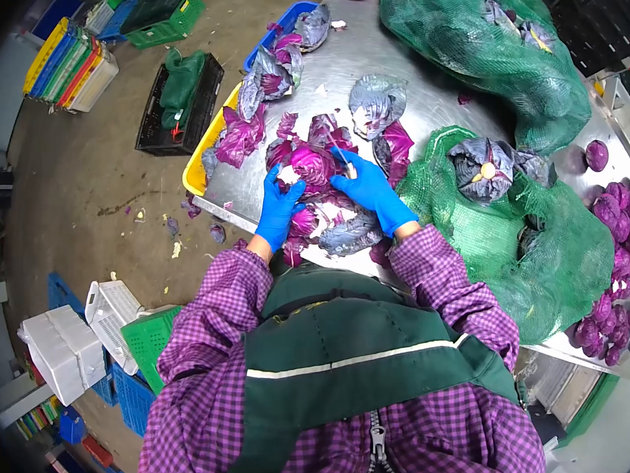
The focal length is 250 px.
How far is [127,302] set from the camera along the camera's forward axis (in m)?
1.354

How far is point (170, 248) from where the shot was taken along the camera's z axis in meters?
1.376

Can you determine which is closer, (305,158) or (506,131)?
(305,158)

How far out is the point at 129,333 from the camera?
1.002 metres

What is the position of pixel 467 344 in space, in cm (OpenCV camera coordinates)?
(14.4, 10.5, 19.3)

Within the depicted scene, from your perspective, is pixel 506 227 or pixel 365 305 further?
pixel 506 227

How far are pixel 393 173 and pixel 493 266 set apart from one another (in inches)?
11.90

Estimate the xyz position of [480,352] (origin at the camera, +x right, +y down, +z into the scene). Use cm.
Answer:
(14.9, 10.7, 17.5)

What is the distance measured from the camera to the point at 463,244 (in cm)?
49.9

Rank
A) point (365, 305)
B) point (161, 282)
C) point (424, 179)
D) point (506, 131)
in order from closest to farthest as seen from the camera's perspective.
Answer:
1. point (365, 305)
2. point (424, 179)
3. point (506, 131)
4. point (161, 282)

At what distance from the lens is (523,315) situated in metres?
0.376

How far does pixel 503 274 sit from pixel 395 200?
0.312 metres

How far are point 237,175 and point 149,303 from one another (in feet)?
4.845

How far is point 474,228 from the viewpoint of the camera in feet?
1.657

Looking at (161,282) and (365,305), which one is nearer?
(365,305)

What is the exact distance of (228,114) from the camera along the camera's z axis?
53.3 cm

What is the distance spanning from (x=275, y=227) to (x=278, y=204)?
4.1cm

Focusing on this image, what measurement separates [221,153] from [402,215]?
1.367ft

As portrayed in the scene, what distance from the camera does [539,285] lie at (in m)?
0.397

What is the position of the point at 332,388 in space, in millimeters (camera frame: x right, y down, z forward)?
(11, 110, 158)

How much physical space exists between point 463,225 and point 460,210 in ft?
0.116

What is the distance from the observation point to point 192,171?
1.077m

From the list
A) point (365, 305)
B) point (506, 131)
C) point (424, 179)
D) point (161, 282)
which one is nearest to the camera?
point (365, 305)
